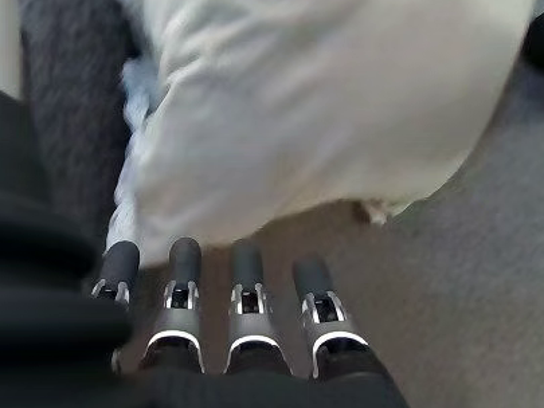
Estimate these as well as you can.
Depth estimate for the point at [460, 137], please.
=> approximately 15.2 inches
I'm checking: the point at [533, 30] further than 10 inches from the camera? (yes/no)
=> yes
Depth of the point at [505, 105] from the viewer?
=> approximately 18.3 inches
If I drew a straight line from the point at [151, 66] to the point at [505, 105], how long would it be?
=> approximately 15.2 inches
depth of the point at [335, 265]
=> approximately 21.6 inches
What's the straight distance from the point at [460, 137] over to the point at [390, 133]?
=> approximately 4.7 inches
